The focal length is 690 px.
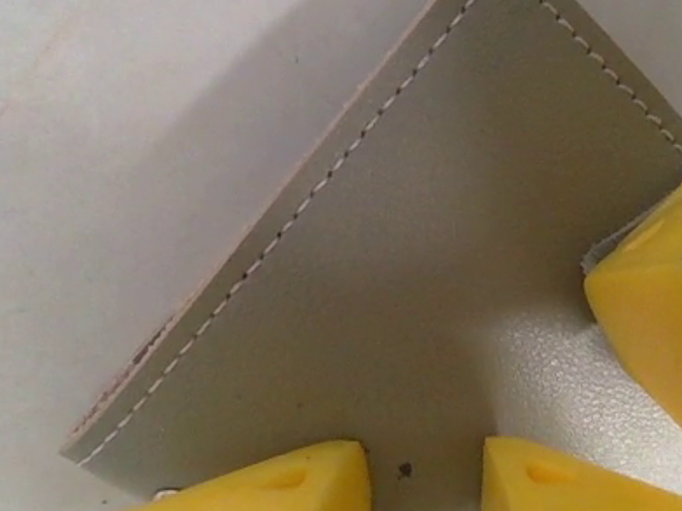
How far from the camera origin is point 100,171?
0.089 m

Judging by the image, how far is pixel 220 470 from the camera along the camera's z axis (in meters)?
0.089

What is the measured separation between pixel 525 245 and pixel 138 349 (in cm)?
5.3

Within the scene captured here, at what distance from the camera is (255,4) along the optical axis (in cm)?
8.6

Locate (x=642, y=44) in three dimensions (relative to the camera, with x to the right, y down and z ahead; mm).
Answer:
(45, -31, 96)

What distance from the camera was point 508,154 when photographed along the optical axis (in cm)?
8.0

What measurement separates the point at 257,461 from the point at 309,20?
5.7cm

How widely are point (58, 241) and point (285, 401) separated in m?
0.035

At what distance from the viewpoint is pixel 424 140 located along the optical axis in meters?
0.079

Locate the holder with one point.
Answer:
(436, 220)

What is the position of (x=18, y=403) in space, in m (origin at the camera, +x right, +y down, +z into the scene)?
(-0.042, 0.019, 0.095)

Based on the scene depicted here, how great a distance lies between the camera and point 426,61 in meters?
0.077

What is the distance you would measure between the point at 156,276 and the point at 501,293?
0.045 metres

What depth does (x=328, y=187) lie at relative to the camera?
3.13 inches

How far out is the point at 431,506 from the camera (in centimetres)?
9.4
